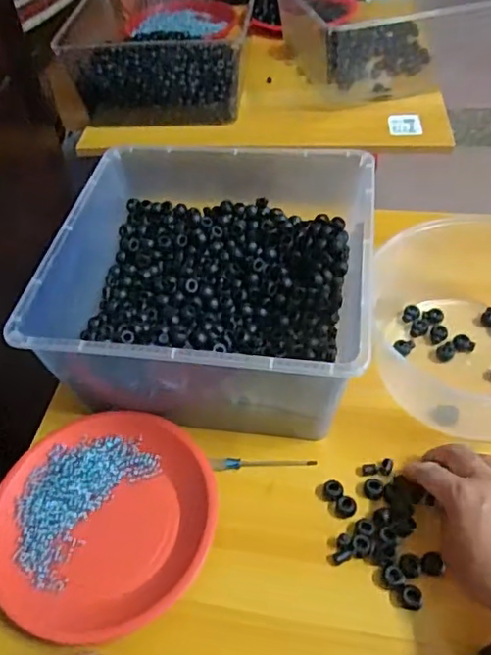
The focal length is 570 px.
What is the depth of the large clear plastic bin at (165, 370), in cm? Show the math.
Endpoints: (3, 328), (369, 328)
Actual span ≈ 38.5 cm
Span in pixels = 369 - 3 = 366 px
Depth = focal length * actual span / span in pixels = 570 * 38.5 / 366 = 60.0 cm
